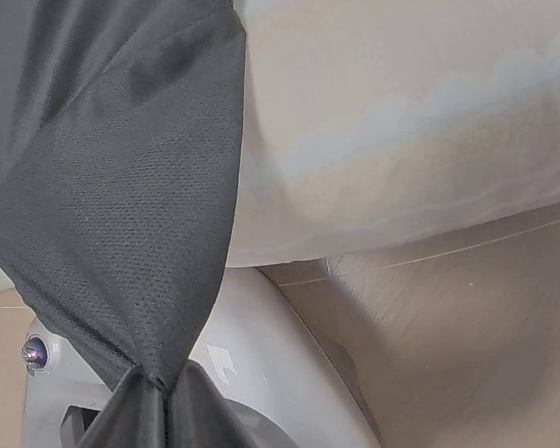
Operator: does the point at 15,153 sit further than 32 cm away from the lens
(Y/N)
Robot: N
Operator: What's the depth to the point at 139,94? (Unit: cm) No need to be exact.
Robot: About 13 cm from the camera.
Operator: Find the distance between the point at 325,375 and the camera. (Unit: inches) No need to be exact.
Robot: Depth: 12 in.
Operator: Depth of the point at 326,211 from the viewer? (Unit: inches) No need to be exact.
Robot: The point at 326,211 sits about 6 in away.
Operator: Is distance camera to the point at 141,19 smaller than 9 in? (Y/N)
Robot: Y
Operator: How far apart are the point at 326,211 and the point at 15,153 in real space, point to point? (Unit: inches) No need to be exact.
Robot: Straight line: 7 in.
